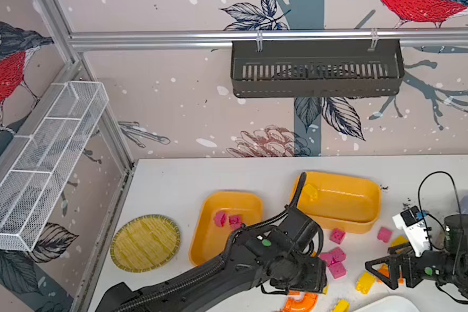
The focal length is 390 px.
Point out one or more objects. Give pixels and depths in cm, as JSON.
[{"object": "small yellow lego brick", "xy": [340, 309], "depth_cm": 90.1}]
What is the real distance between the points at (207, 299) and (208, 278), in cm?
2.8
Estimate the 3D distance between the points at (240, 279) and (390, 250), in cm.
42.2
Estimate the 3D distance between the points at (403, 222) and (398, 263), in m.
0.081
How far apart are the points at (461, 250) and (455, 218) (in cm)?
6.3
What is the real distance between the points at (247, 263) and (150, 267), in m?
0.505
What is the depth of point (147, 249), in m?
1.034
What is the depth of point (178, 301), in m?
0.482
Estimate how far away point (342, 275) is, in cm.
98.0
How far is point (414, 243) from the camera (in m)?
0.749
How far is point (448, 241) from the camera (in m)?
0.693
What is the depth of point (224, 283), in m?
0.537
